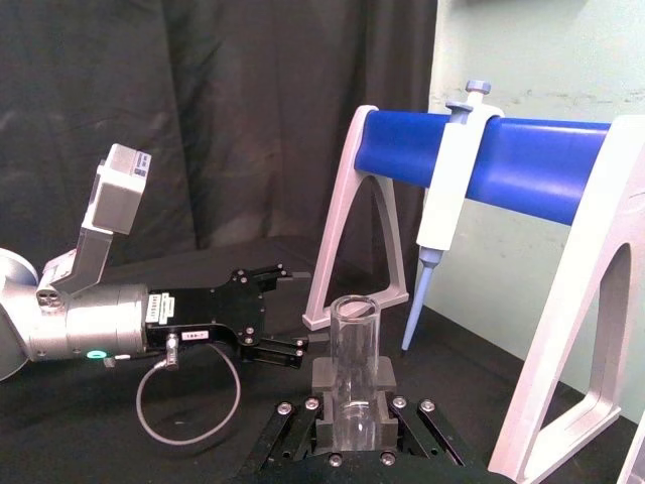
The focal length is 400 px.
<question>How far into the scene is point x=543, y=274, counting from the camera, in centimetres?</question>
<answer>It's about 72.9 centimetres away.</answer>
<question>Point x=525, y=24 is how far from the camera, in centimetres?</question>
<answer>Looks like 66.3 centimetres.</answer>
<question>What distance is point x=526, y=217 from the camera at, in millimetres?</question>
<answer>Maybe 735 millimetres.</answer>
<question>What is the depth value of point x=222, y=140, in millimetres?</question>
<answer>Approximately 727 millimetres.</answer>
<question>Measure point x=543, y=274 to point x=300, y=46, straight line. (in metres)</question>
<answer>Approximately 0.614 metres.</answer>
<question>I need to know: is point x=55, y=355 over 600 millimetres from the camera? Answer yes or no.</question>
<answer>No.</answer>
